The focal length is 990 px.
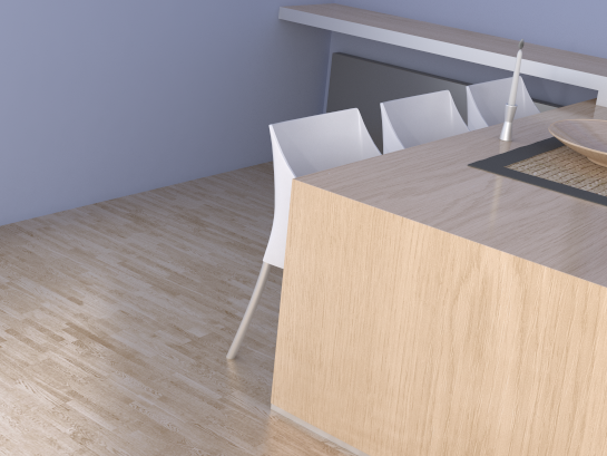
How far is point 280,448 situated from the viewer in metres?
2.76

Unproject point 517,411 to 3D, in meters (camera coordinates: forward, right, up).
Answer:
(2.40, 0.52, -0.44)

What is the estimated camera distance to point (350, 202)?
102 inches

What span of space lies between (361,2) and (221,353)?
2654 mm

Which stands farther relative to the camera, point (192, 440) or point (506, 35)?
point (506, 35)

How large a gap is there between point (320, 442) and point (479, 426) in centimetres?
53

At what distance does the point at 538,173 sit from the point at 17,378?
1.69 metres

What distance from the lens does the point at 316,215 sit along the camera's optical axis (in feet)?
8.79

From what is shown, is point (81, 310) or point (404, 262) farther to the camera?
point (81, 310)

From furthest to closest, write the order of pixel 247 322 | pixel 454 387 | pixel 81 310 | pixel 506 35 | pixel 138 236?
pixel 506 35, pixel 138 236, pixel 81 310, pixel 247 322, pixel 454 387

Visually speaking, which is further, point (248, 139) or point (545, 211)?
point (248, 139)

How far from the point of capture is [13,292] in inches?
139

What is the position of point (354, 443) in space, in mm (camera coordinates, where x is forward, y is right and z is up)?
(2767, 142, -595)

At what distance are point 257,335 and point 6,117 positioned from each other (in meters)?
1.43

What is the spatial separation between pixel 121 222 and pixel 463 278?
7.24 feet

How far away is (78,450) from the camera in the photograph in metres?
2.67

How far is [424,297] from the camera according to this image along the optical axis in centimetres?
250

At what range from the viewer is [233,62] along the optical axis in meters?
4.90

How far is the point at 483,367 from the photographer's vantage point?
243 cm

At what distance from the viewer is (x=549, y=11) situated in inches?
181

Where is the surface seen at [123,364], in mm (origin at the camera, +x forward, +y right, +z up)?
(3126, -565, -425)

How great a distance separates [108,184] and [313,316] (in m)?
2.01

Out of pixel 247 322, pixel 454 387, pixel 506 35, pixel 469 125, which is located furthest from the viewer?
pixel 506 35
